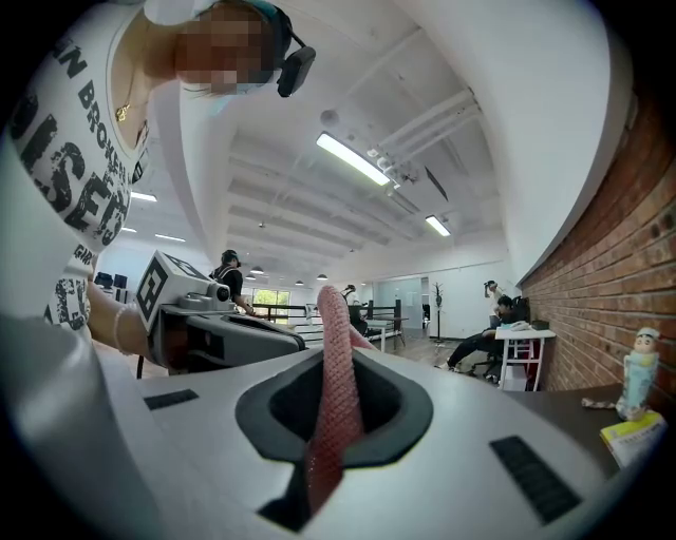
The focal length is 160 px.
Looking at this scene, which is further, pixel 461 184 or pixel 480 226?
pixel 480 226

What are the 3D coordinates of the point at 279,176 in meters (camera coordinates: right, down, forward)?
(-1.218, -1.831, 2.822)

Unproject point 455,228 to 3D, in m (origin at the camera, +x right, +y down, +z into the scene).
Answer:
(3.669, -1.250, 4.320)

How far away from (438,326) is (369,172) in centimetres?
509.3

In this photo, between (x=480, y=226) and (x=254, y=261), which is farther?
(x=254, y=261)

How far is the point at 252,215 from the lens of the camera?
4104mm

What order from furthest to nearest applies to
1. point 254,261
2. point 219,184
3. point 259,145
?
point 254,261, point 219,184, point 259,145

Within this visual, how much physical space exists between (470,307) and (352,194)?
471.9cm

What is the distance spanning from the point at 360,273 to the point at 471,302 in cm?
410.8

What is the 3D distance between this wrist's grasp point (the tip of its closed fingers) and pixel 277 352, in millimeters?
37

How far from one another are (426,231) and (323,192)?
4.06 metres

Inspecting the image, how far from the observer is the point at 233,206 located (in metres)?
3.77

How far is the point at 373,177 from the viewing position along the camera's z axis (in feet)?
7.32

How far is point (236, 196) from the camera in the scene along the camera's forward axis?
3447 mm

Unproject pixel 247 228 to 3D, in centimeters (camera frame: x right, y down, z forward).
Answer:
(-302.5, -128.9, 469.8)

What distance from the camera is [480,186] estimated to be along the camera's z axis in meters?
2.39

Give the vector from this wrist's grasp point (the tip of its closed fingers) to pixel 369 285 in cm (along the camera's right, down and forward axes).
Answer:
(118.3, 66.5, 622.6)

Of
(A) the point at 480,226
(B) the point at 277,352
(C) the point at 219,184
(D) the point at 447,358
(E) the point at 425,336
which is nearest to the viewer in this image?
(B) the point at 277,352

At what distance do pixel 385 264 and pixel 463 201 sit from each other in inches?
146.83

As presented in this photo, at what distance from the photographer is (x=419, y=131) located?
53.21 inches

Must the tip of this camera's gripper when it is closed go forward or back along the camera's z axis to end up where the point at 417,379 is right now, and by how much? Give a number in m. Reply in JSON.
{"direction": "back", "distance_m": 0.051}

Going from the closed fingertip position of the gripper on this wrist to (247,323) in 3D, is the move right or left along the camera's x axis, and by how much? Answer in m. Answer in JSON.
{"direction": "left", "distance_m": 0.094}

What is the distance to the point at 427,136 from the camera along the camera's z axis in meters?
1.38

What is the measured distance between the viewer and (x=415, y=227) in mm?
5163

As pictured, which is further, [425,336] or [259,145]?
[425,336]

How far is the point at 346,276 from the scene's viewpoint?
6547 millimetres

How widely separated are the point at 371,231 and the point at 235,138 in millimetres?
4797
